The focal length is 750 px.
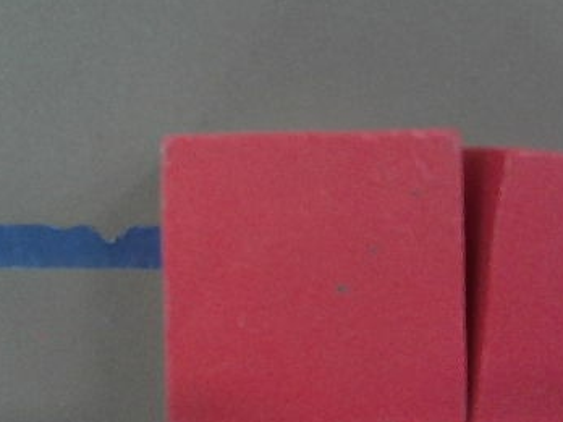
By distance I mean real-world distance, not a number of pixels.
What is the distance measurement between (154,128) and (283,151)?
5.6 cm

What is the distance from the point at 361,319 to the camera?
125 mm

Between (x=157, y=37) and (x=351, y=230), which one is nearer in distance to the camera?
(x=351, y=230)

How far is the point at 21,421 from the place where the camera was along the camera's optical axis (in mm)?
172

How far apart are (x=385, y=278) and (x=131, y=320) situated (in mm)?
71

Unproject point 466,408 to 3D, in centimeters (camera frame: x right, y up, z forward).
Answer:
(3.1, -3.3, 13.0)

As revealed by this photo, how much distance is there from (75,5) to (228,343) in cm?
8.8

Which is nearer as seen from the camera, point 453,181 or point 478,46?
point 453,181

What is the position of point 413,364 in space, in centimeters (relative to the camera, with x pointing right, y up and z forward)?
(2.2, -2.5, 12.6)

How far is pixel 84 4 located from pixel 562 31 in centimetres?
10.8

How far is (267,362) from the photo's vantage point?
0.125 meters

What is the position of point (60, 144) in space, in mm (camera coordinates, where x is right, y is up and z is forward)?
(-50, 15, 168)

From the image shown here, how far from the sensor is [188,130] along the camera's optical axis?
6.67 inches

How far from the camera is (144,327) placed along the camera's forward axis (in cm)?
17.2

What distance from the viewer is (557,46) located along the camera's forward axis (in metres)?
0.173

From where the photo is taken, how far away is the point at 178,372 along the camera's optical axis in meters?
0.125

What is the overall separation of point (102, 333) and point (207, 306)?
57mm

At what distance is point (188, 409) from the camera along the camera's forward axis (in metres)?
0.125

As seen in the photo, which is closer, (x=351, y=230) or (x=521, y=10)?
(x=351, y=230)

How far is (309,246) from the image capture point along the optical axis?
4.87 inches
